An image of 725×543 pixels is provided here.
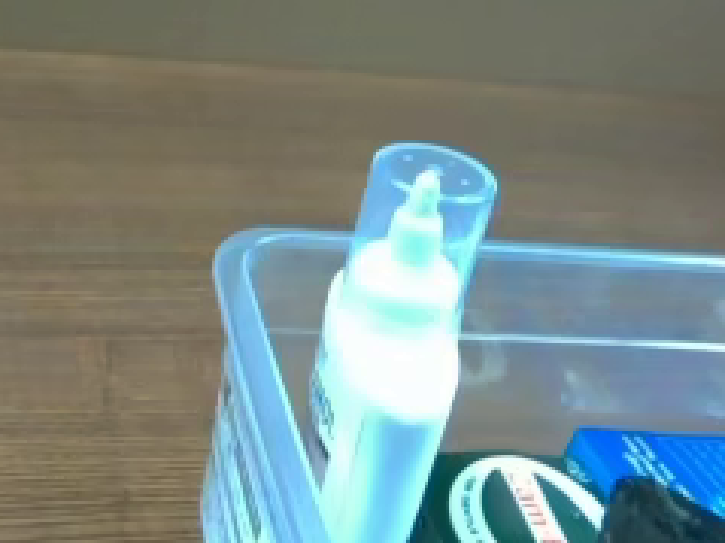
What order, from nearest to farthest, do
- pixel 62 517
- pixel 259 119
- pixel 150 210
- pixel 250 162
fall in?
pixel 62 517, pixel 150 210, pixel 250 162, pixel 259 119

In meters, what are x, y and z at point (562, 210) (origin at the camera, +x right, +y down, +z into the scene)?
(0.104, -0.034, 0.571)

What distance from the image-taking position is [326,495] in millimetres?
264

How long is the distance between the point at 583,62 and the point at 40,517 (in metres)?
0.540

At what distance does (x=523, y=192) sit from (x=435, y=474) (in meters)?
0.282

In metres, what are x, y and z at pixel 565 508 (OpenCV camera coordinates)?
(0.058, 0.070, 0.327)

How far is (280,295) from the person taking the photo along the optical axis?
0.284 m

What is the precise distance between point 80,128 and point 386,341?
321 millimetres

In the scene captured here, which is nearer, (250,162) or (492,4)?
(250,162)

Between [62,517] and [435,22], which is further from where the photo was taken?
[435,22]

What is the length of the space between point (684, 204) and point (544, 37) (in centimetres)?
15.7

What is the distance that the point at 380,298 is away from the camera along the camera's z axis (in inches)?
9.61

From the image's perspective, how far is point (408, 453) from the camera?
247 millimetres

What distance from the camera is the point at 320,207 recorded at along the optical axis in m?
0.507

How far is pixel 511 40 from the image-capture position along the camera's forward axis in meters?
0.695

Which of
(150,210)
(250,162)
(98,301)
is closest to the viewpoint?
(98,301)

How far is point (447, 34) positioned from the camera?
676mm

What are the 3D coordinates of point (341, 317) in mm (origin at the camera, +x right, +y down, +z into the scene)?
(-6, 11, 255)

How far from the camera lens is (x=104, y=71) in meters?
0.579

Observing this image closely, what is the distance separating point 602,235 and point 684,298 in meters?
0.222

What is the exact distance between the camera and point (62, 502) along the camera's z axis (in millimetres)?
308

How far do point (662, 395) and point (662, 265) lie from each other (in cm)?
5.8

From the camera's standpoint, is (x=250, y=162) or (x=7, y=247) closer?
(x=7, y=247)
